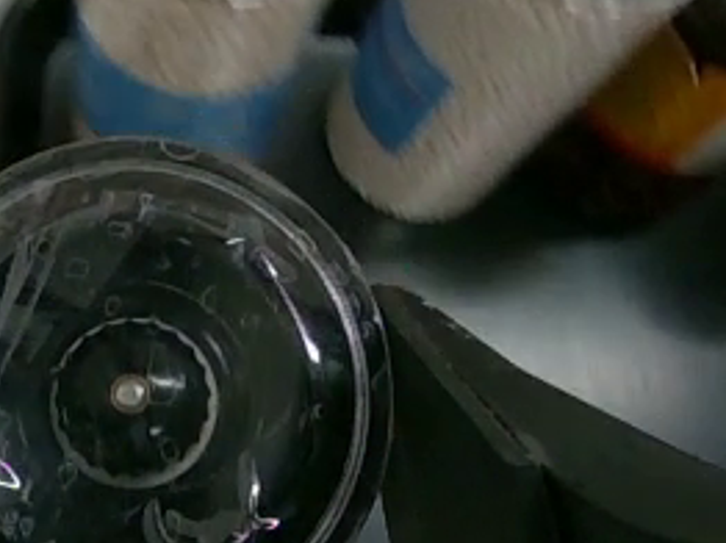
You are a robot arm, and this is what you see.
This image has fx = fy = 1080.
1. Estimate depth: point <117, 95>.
The picture puts point <117, 95> at a depth of 255 mm.
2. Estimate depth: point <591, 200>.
The picture puts point <591, 200> at a depth of 352 mm.
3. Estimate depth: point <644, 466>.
The picture puts point <644, 466> at a depth of 89 mm.
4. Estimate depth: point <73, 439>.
The picture puts point <73, 439> at a depth of 123 mm.
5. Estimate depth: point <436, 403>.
The picture puts point <436, 403> at a depth of 111 mm.
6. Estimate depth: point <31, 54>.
The picture puts point <31, 54> at a depth of 321 mm.
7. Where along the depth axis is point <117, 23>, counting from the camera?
From the viewpoint of this photo, point <117, 23> is 226 mm away.
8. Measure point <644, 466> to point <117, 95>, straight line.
From point <644, 466> to point <117, 95> it is 194 mm.
